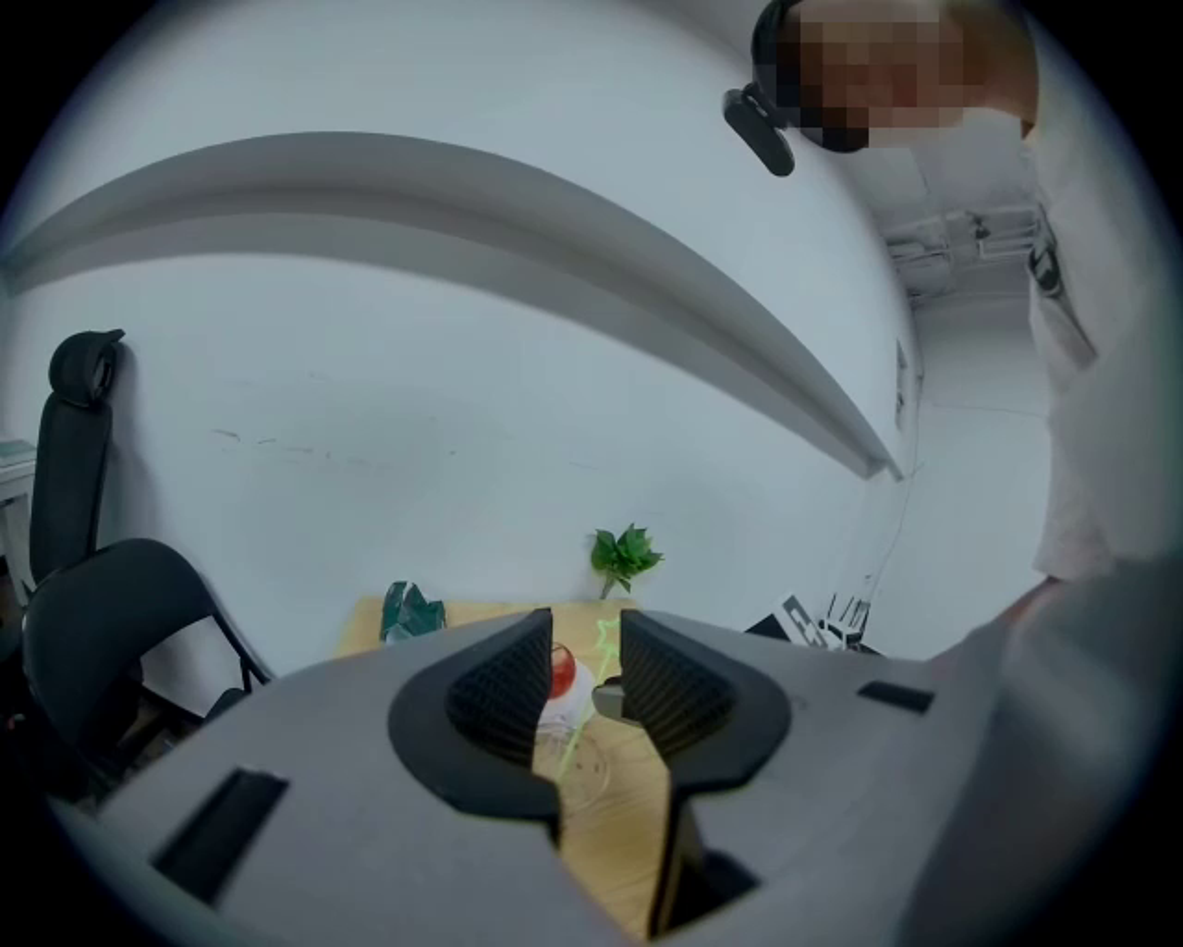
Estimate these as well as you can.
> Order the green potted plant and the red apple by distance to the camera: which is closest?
The red apple is nearer the lens.
